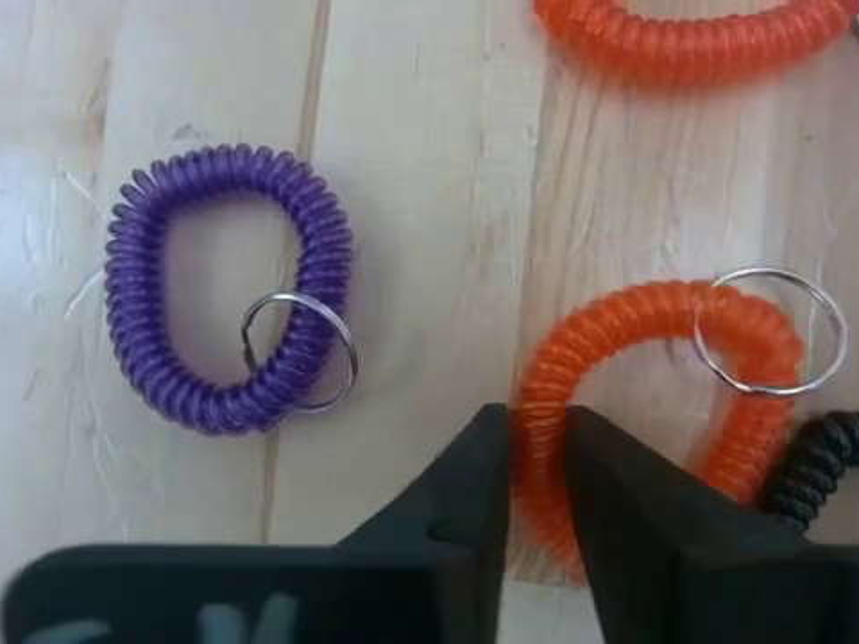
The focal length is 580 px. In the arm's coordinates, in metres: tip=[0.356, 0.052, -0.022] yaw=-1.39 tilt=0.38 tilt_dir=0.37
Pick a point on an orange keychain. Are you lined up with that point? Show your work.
Orange keychain: pixel (659, 387)
Going straight down, the gripper lands at: (540, 422)
Offset right in the picture: about 0.022 m
Offset up in the picture: about 0.007 m
Picture right, in the arm's axes = (cos(yaw), sin(yaw)) = (cos(-1.39), sin(-1.39)) = (0.180, -0.984)
Picture up, in the arm's axes = (-sin(yaw), cos(yaw)) = (0.984, 0.180)
Move = offset right * picture right + offset up * picture up = 0.022 * (0.180, -0.984) + 0.007 * (0.984, 0.180) = (0.011, -0.020) m
Target = tip + move = (0.356, 0.052) + (0.011, -0.020) = (0.367, 0.032) m
Length of the move = sqrt(0.011^2 + (-0.020)^2) = 0.023 m
Lined up (within 0.02 m)? 0.023 >= 0.02, so no
